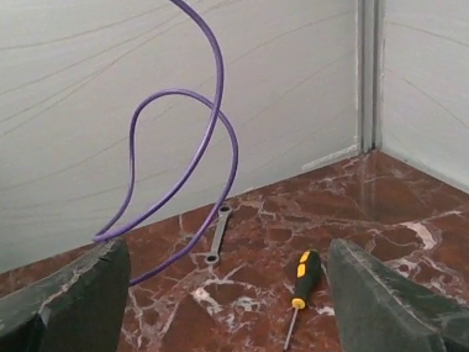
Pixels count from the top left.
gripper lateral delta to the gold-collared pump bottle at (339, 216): Not found
lateral correction for the screwdriver at (300, 278): Right by 8 centimeters
